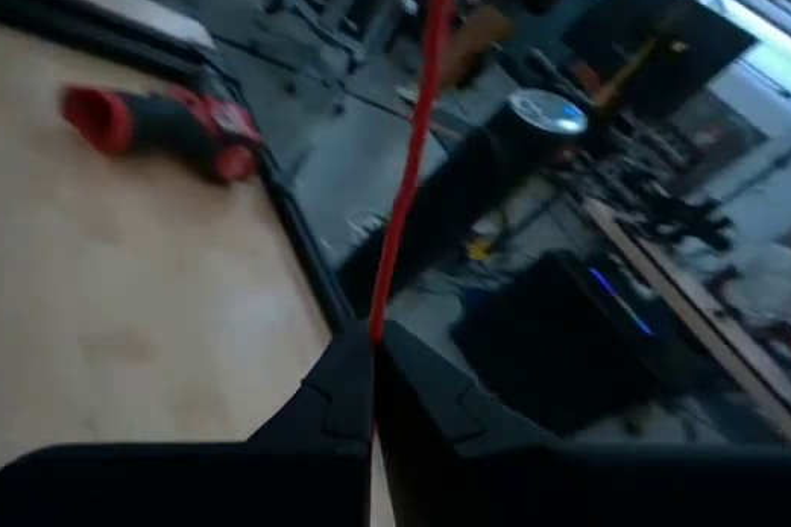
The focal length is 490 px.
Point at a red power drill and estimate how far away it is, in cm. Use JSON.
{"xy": [193, 125], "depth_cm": 44.6}
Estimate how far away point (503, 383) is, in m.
2.01
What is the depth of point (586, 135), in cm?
230.3
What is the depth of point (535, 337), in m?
1.92
